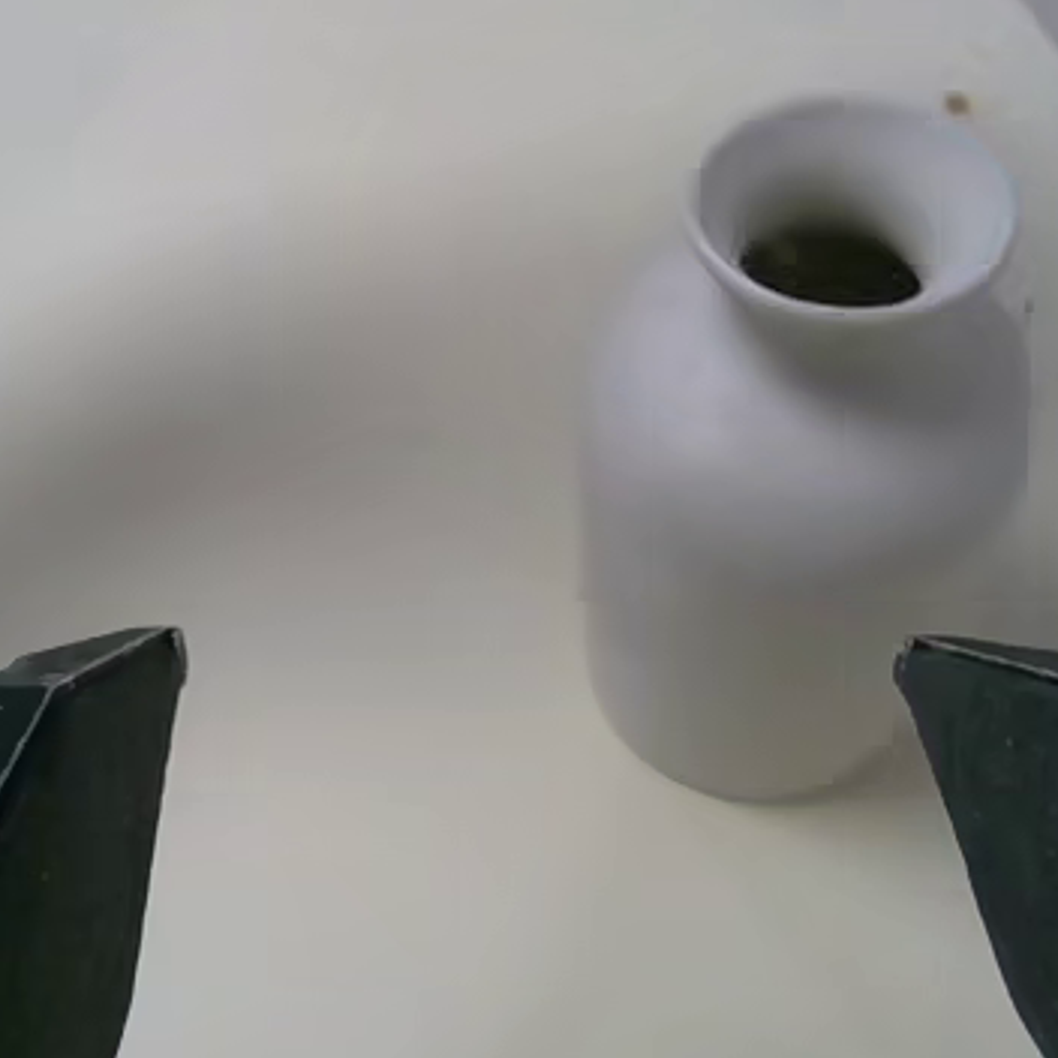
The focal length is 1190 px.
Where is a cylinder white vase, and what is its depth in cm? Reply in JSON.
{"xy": [804, 470], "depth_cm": 18.9}
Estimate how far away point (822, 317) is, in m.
0.17
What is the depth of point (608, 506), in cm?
23.0
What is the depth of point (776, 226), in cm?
19.4
